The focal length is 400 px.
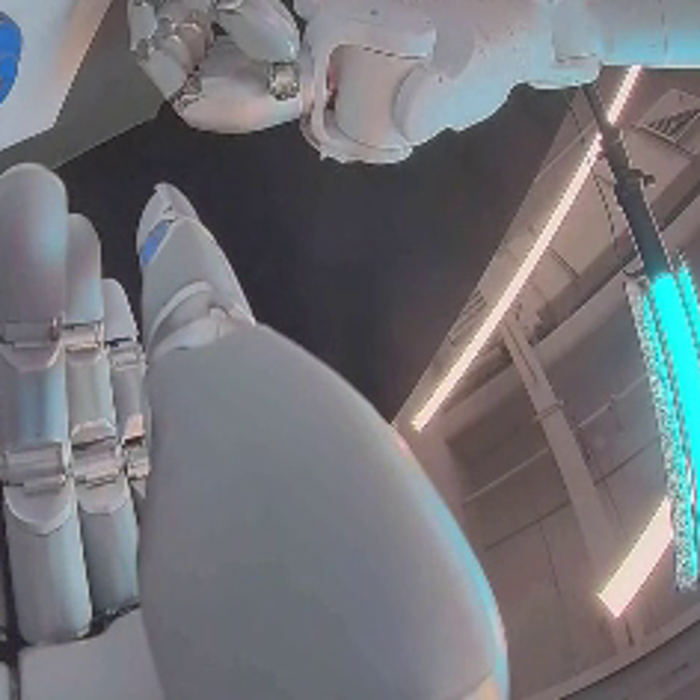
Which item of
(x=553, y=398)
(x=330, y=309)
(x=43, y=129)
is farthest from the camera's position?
(x=553, y=398)

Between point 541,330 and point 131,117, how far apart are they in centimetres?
332.7

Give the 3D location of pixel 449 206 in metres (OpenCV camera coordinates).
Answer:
(0.357, -0.393, 1.382)

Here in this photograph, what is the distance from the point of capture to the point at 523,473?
2.91 m

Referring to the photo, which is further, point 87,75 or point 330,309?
point 330,309

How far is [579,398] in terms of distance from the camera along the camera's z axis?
2.80 m

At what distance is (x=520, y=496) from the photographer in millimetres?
2869

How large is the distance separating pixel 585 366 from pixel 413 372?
6.973 feet

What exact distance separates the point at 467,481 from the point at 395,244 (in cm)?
219.1

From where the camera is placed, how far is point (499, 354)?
3123mm

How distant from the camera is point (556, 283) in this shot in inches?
126.97

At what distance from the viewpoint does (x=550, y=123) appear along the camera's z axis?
1445 millimetres

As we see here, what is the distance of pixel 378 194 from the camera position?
4.226ft

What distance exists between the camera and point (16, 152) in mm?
270

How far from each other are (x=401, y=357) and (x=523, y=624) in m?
2.01

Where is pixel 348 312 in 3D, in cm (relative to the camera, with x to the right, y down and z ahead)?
(-0.4, -9.9, 136.4)

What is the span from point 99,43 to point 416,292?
1221mm

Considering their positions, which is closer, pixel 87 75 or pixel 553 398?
pixel 87 75

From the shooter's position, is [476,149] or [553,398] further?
[553,398]

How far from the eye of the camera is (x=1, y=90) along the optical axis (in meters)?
0.17

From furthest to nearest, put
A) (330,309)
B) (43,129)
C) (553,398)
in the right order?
(553,398), (330,309), (43,129)

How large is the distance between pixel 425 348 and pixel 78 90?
130.8 centimetres

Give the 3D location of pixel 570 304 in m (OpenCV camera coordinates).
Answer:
(1.866, -0.301, 3.206)
